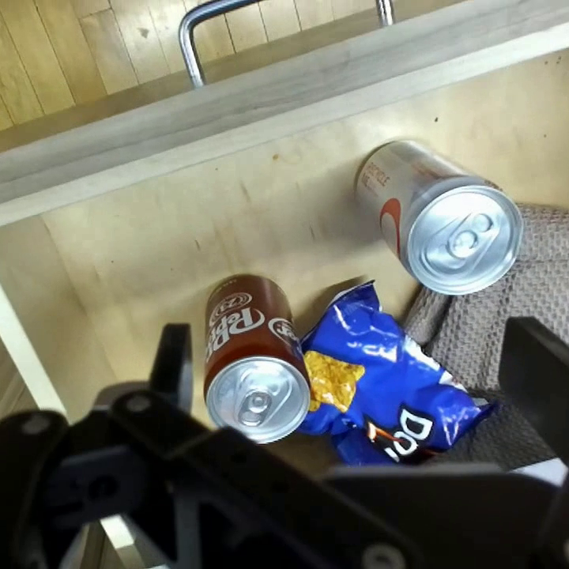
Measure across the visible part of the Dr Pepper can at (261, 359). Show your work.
True size ~ 5.1 cm
Endpoints: (205, 359), (303, 359)
Size in pixels = 303 - 205 = 98 px
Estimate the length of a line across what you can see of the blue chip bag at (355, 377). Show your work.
True size ~ 11.1 cm
Endpoints: (311, 331), (430, 455)
Size in pixels = sqrt((430 - 311)**2 + (455 - 331)**2) = 172 px
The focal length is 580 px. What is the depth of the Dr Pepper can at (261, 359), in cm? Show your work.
Depth = focal length * true size / size in pixels = 580 * 5.1 / 98 = 30.2 cm
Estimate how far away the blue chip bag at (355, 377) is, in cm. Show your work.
Depth = focal length * true size / size in pixels = 580 * 11.1 / 172 = 37.4 cm
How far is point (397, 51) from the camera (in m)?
0.242
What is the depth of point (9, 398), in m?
0.627
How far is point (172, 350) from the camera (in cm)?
13.9
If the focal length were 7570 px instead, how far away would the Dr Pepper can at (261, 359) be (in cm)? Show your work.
Depth = focal length * true size / size in pixels = 7570 * 5.1 / 98 = 393.9 cm
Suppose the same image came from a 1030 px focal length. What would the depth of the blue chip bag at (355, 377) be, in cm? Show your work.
Depth = focal length * true size / size in pixels = 1030 * 11.1 / 172 = 66.5 cm
